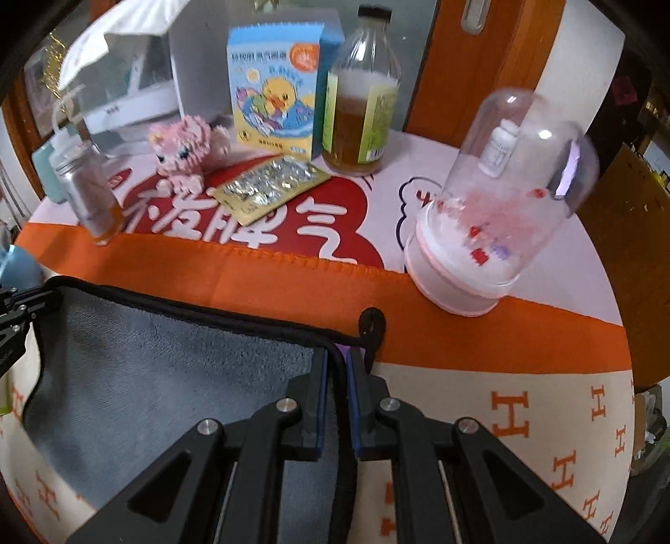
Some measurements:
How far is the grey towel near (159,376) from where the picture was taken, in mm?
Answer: Approx. 138 millimetres.
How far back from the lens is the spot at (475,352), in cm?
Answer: Approx. 18.2 centimetres.
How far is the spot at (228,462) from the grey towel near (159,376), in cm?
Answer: Approx. 11.6 centimetres.
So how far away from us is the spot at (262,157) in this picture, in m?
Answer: Approx. 0.280 metres.
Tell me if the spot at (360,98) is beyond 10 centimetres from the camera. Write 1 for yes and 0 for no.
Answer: 1
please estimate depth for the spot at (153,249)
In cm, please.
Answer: Approx. 19.9 centimetres.
